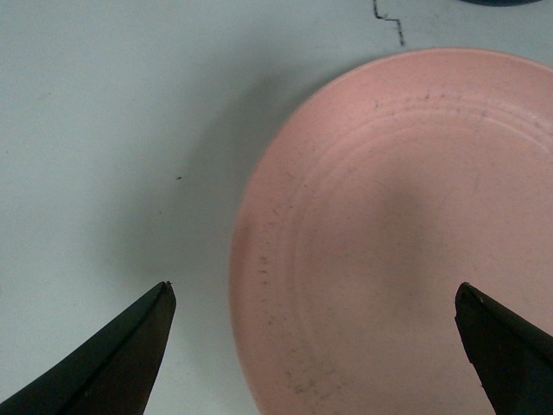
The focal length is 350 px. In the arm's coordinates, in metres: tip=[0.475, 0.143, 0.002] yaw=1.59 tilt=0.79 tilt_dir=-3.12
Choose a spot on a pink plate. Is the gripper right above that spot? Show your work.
Pink plate: pixel (402, 188)
Where the gripper would land: (291, 293)
Gap right in the picture: about 0.059 m
Gap up in the picture: about 0.057 m
Picture right, in the arm's axes = (cos(yaw), sin(yaw)) = (cos(1.59), sin(1.59)) = (-0.019, 1.000)
Picture up, in the arm's axes = (-sin(yaw), cos(yaw)) = (-1.000, -0.019)
Move = gap right * picture right + gap up * picture up = 0.059 * (-0.019, 1.000) + 0.057 * (-1.000, -0.019) = (-0.058, 0.058) m
New position = tip + move = (0.475, 0.143) + (-0.058, 0.058) = (0.417, 0.201) m
Distance to move = sqrt((-0.058)^2 + 0.058^2) = 0.082 m
Lined up (within 0.02 m)? 0.082 >= 0.02, so no
